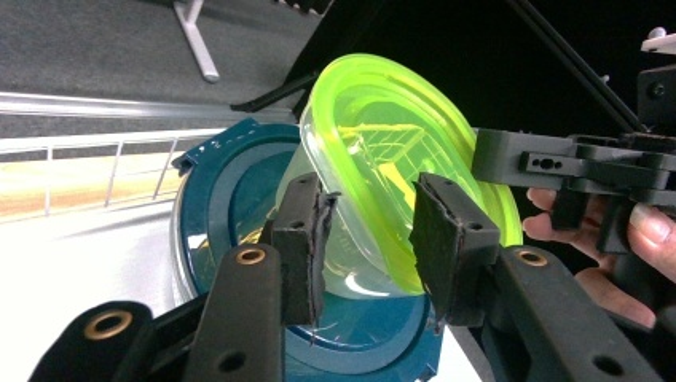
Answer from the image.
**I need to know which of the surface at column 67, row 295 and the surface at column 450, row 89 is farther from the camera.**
surface at column 450, row 89

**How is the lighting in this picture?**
Uneven, with a bright lower left and dark upper right.

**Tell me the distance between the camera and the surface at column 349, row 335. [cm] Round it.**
15

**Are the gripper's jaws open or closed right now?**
The gripper is open, with a gap between its two jaws.

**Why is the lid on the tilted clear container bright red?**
It isn't red; the lid on the tilted clear container is bright lime green.

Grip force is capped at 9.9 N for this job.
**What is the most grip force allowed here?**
9.9 N

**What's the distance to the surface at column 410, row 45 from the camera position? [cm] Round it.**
128

